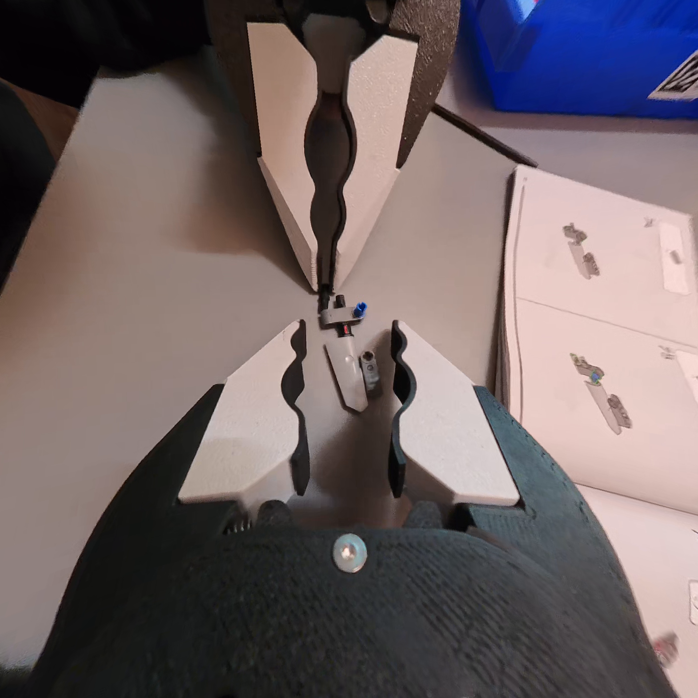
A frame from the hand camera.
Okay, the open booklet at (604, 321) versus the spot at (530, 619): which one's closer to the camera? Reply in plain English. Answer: In the comparison between the open booklet at (604, 321) and the spot at (530, 619), the closer to the camera is the spot at (530, 619).
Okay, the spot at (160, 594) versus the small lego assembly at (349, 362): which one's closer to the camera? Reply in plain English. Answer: In the comparison between the spot at (160, 594) and the small lego assembly at (349, 362), the closer to the camera is the spot at (160, 594).
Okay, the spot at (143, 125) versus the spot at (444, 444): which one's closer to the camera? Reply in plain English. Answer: In the comparison between the spot at (143, 125) and the spot at (444, 444), the closer to the camera is the spot at (444, 444).
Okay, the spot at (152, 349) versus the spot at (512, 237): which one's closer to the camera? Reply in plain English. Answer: In the comparison between the spot at (152, 349) and the spot at (512, 237), the closer to the camera is the spot at (152, 349).
